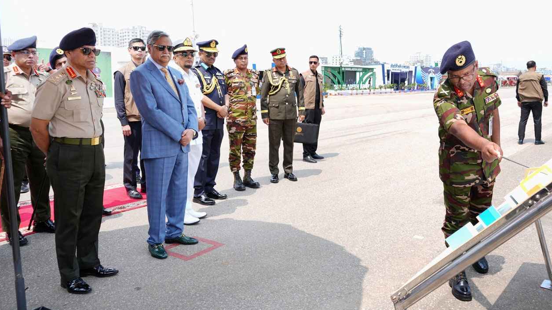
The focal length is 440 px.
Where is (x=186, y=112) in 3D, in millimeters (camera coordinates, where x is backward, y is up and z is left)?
(-4220, 410, 868)

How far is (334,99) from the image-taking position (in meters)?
38.7

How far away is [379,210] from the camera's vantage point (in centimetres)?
543

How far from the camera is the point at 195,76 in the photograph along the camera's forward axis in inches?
199

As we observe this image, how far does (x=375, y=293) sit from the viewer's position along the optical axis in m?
3.27

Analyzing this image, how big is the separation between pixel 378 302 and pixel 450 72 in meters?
1.76

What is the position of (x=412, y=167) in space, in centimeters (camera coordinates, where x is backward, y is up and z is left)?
(-810, -23, -254)

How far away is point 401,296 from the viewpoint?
7.80 ft

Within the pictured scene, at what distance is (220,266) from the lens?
383 cm

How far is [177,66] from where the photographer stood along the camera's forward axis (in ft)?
15.9

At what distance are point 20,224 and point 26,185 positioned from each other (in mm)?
2462

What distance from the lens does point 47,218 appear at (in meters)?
4.81

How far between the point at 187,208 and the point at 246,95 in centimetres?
214

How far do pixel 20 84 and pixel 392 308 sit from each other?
432 centimetres

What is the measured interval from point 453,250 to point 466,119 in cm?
137

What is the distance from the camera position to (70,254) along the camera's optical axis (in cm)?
339

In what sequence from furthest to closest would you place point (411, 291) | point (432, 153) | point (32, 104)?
point (432, 153) > point (32, 104) > point (411, 291)

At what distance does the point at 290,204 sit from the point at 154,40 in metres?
2.82

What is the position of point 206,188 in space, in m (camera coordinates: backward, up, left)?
(-6.10, -0.46, 0.97)

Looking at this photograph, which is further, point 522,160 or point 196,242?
point 522,160

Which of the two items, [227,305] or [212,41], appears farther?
[212,41]

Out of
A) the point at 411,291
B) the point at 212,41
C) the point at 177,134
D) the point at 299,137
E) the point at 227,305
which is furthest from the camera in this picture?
the point at 299,137

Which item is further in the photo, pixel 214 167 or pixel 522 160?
pixel 522 160
